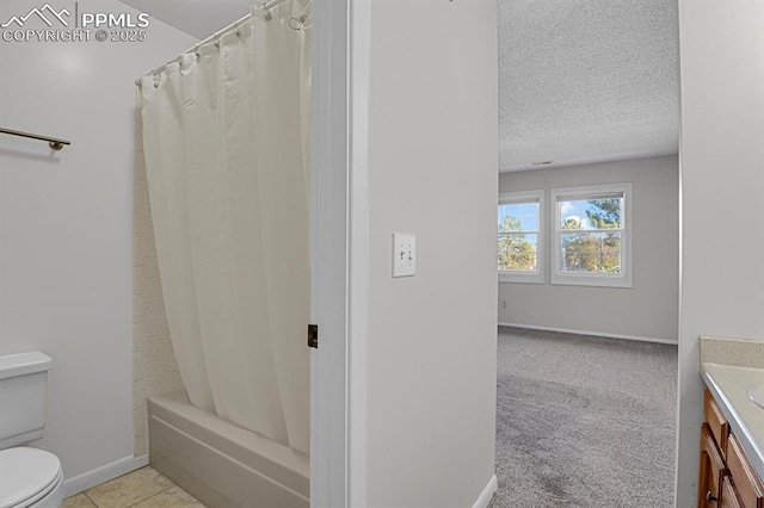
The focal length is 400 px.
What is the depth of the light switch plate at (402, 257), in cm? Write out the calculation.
Endpoints: (403, 233), (403, 277)
True size ≈ 12.9 cm
Size in the image = 277 - 233 = 44 px
Depth = focal length * true size / size in the image = 400 * 12.9 / 44 = 117.3 cm
